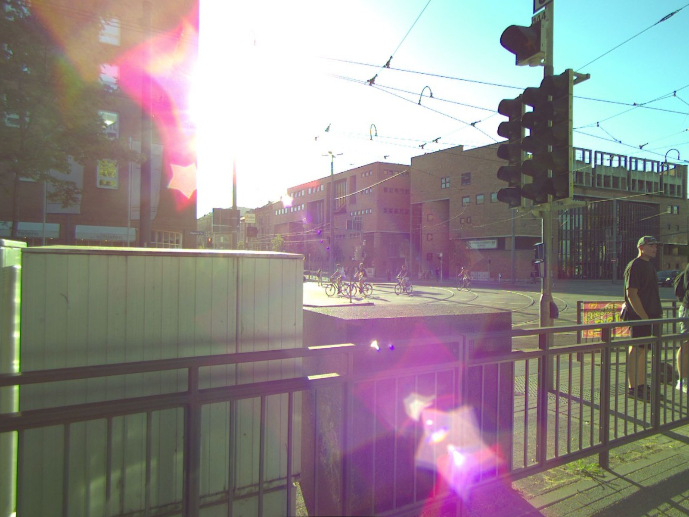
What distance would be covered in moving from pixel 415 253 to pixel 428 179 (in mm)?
14201

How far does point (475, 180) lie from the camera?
2659 inches

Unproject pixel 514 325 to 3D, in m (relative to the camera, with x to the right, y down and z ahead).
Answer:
(4.59, 1.73, 11.52)

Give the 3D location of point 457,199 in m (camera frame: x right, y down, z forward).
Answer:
(18.54, -9.31, 69.86)

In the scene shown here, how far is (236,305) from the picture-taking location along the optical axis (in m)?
16.2

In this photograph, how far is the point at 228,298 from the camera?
2085 cm

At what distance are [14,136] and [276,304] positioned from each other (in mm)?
9414

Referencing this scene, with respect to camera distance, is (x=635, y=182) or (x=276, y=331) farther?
(x=635, y=182)

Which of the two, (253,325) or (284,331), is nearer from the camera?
(284,331)

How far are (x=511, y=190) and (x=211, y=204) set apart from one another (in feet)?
96.4

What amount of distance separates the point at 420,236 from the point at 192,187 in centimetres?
5399

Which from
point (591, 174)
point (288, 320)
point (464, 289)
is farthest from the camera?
point (591, 174)

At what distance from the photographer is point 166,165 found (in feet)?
87.4

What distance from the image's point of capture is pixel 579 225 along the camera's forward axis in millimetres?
65746

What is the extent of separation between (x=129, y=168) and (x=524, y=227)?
5580 cm

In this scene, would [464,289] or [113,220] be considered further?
[464,289]

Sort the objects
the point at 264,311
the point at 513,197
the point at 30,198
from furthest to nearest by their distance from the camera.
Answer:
the point at 30,198, the point at 264,311, the point at 513,197

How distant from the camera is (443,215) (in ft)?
242

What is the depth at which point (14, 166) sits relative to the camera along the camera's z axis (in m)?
10.7

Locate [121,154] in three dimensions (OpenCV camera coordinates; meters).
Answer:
(-6.84, -3.07, 12.89)

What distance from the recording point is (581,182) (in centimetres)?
6800

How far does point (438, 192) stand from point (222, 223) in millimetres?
48525

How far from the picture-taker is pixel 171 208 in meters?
26.8
